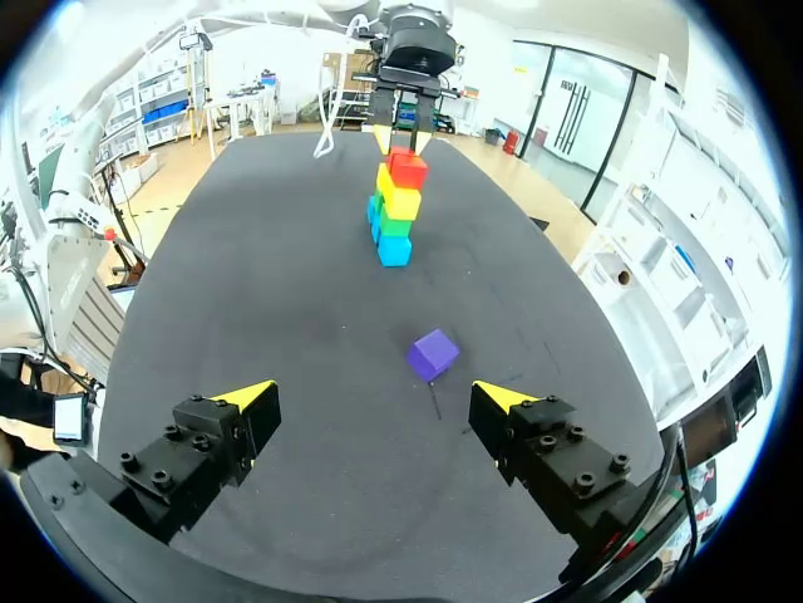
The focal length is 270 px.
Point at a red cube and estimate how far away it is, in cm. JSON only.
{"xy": [408, 168], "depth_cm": 25.4}
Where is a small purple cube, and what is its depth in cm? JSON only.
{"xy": [433, 352], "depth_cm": 21.1}
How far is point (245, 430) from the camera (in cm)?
6.9
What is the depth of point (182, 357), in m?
0.196
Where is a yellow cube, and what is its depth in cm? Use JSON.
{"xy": [403, 201], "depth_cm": 26.7}
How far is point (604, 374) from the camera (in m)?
0.243
